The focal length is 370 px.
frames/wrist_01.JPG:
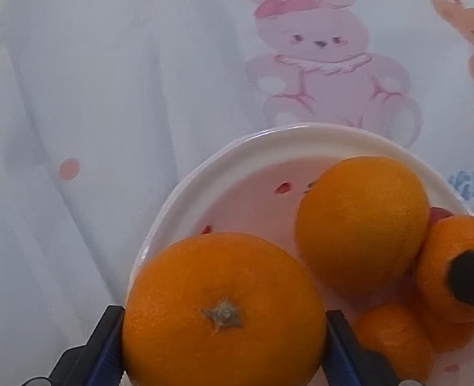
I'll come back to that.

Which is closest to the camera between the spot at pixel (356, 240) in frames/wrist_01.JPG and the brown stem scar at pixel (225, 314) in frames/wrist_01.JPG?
the brown stem scar at pixel (225, 314) in frames/wrist_01.JPG
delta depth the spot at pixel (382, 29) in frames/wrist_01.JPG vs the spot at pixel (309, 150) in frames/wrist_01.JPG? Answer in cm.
5.5 cm
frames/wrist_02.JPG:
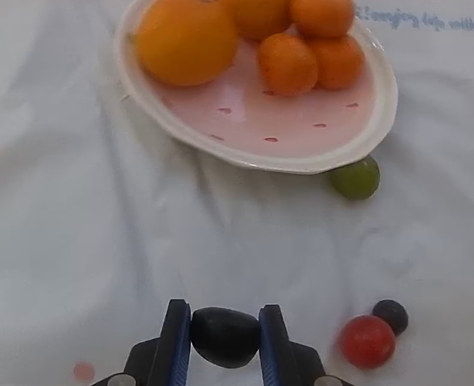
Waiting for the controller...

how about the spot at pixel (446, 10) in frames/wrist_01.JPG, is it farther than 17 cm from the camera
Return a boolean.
true
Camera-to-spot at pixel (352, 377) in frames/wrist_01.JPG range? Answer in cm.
8.0 cm
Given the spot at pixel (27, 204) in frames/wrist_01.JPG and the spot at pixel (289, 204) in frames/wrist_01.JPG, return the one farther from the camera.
the spot at pixel (289, 204) in frames/wrist_01.JPG
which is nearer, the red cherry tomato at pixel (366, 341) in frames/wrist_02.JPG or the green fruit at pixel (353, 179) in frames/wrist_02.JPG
the red cherry tomato
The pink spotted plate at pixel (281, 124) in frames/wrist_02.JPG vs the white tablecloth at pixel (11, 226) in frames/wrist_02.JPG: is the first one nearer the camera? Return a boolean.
false
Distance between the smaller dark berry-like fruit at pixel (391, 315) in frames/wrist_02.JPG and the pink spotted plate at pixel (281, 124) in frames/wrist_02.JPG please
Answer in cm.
13.8 cm
